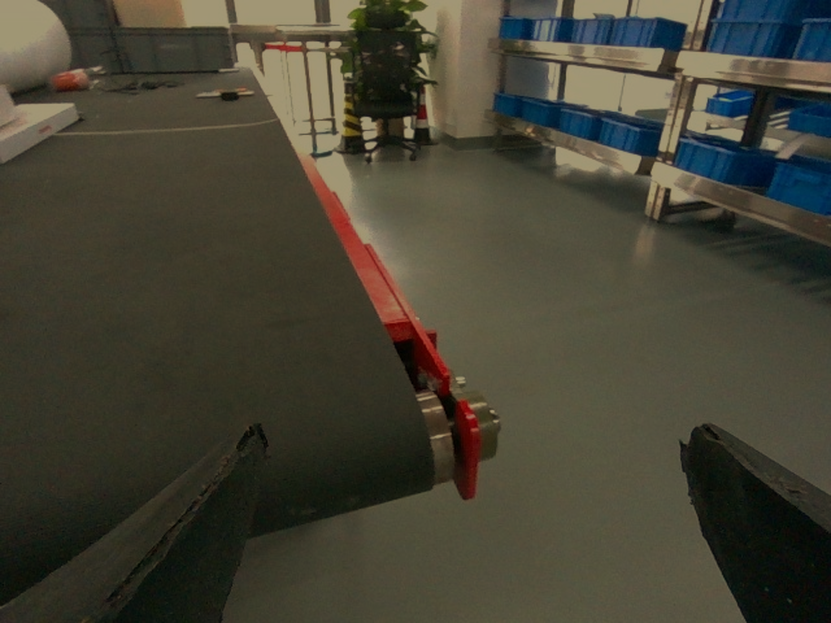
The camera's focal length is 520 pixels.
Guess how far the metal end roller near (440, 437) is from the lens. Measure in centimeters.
Roughly 44.0 centimeters.
